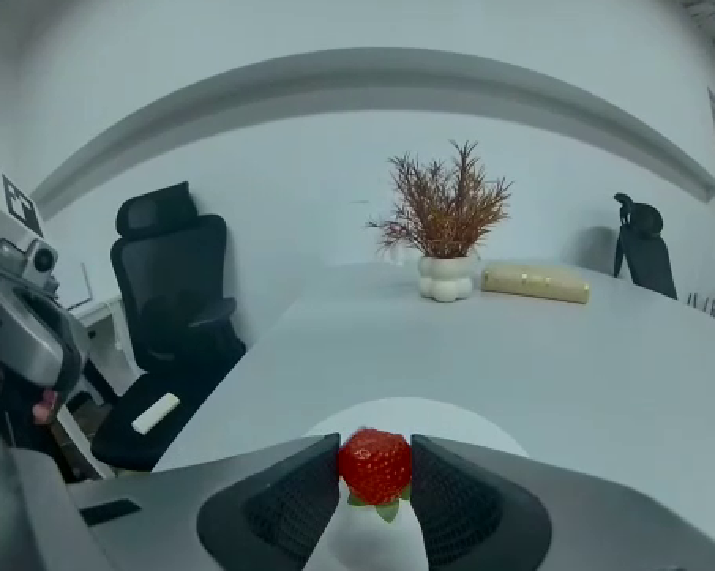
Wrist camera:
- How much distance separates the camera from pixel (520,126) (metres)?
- 0.779 metres
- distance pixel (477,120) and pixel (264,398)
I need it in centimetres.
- 109.5 centimetres
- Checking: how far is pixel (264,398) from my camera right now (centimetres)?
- 19.8 centimetres
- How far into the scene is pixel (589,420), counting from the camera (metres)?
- 0.118 metres
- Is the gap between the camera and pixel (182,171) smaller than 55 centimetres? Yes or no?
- no
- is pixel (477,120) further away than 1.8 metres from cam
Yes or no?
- no
